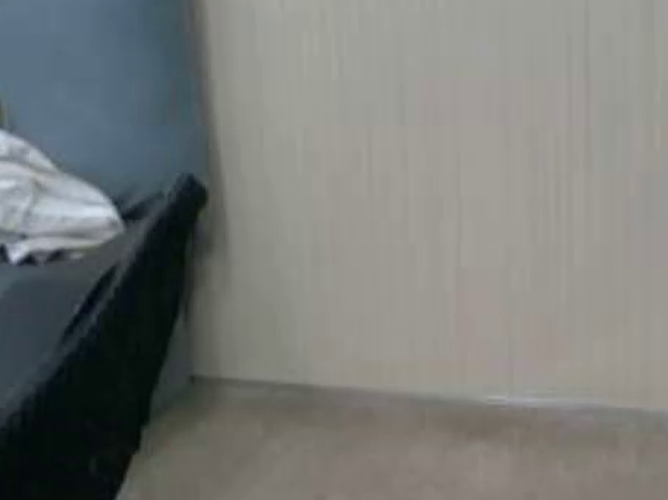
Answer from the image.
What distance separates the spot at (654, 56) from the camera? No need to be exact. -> 103 centimeters.
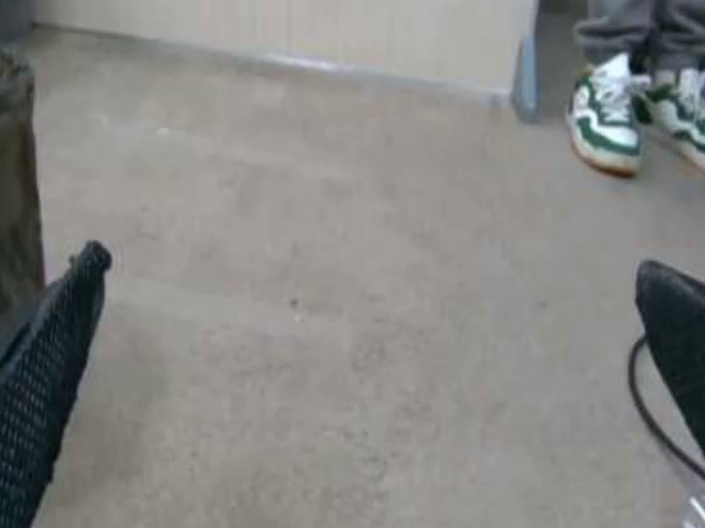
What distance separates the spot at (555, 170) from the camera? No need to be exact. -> 114 centimeters.
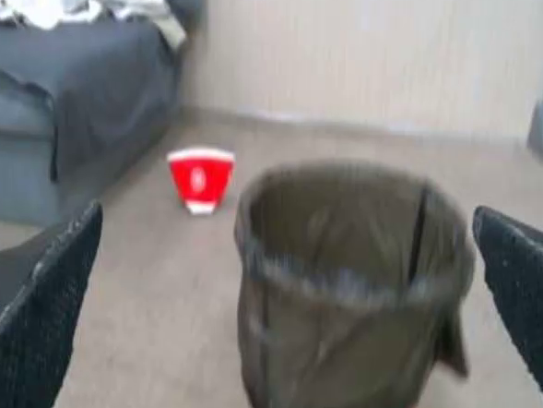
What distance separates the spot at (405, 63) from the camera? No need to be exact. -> 146 centimeters.
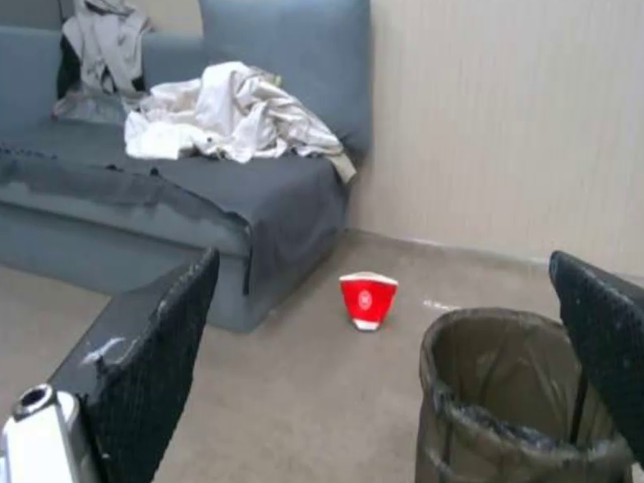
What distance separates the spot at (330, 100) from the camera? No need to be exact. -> 139 centimeters.
